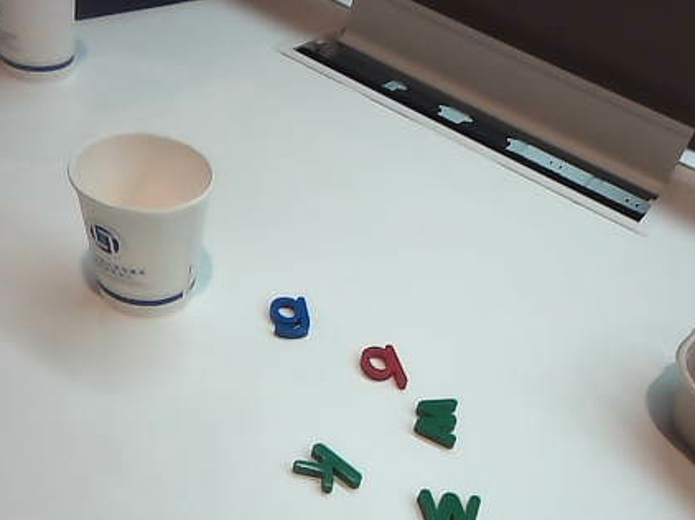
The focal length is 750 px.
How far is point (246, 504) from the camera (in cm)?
36.1
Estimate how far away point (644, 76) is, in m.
0.696
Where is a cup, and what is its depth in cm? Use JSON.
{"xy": [142, 226], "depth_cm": 38.0}
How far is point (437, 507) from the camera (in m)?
0.379
